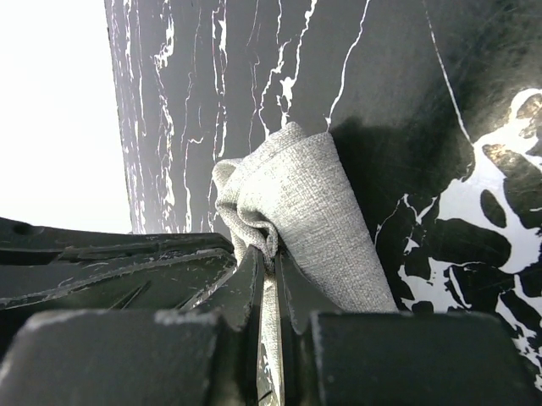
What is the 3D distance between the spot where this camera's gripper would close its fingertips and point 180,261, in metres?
0.039

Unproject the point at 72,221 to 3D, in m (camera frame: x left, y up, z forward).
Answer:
(0.393, -0.028, 0.639)

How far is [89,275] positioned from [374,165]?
109mm

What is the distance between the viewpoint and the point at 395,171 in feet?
0.351

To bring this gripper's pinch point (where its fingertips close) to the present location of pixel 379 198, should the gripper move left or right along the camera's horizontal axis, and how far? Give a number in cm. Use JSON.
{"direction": "right", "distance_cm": 3.8}

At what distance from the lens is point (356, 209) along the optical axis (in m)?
0.115

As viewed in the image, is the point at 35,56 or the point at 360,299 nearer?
the point at 360,299

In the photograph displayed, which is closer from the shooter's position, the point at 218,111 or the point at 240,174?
the point at 240,174

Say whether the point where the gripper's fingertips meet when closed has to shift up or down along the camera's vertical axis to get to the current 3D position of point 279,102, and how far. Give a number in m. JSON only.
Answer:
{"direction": "up", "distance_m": 0.067}

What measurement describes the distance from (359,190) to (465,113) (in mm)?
45

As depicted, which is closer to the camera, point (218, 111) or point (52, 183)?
point (218, 111)

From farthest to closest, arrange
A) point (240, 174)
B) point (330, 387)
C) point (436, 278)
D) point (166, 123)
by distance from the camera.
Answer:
point (166, 123) > point (240, 174) > point (436, 278) > point (330, 387)

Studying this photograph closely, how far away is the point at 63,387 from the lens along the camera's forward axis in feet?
0.097

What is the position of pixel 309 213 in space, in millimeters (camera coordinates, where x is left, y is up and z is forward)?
(-12, -2, 112)

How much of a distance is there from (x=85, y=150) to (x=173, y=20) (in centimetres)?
41.4

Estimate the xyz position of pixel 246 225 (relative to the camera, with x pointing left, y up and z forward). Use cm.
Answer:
(1.1, -0.8, 13.4)

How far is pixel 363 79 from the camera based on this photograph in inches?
4.31

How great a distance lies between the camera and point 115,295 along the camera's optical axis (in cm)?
12.7

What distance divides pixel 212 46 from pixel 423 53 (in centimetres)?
13.9

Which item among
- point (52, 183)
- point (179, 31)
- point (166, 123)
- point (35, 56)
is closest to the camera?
point (179, 31)

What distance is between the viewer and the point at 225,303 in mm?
81

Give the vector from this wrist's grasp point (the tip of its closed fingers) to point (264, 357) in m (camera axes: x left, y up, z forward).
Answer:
(0.005, -0.085, 0.080)

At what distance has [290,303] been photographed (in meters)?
0.082

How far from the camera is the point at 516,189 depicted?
0.259 ft

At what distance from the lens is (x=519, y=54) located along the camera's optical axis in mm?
73

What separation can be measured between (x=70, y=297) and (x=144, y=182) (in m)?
0.351

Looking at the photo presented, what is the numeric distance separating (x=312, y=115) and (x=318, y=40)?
1.09 inches
